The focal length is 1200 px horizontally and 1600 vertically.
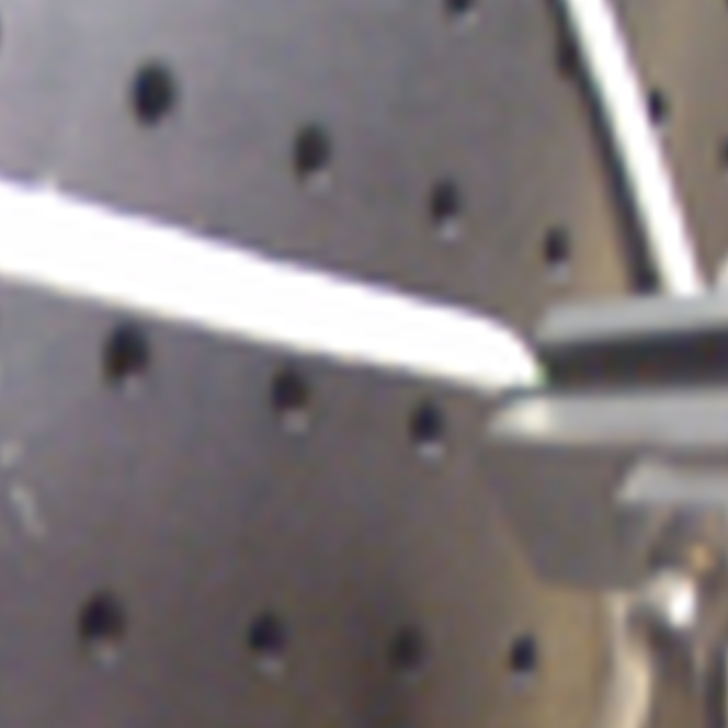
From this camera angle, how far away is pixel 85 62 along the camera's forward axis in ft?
0.445

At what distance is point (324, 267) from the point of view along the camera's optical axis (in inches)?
6.22

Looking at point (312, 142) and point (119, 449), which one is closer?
point (119, 449)

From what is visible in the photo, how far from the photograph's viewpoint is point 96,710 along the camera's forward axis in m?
0.135

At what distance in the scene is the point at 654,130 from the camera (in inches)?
8.05

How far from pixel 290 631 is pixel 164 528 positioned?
22 millimetres

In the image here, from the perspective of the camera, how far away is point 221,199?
0.148 m

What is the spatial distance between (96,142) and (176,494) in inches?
1.30

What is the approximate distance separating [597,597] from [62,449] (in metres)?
0.097

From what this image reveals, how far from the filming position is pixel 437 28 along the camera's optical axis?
0.171m

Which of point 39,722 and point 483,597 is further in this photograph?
point 483,597

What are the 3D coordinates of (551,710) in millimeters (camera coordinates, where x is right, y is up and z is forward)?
(30, -41, 186)

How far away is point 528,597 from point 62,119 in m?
0.091

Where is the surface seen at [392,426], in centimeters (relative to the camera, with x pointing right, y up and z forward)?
(0.4, -0.6, 16.5)

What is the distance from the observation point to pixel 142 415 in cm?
13.9

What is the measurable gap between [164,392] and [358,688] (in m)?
0.043

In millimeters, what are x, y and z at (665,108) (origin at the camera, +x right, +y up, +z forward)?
(54, 34, 208)

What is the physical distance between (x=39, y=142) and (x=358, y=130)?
0.047 m

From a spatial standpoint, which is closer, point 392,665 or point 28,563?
point 28,563

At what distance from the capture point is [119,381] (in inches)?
5.65

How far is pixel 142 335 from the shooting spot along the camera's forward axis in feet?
0.464
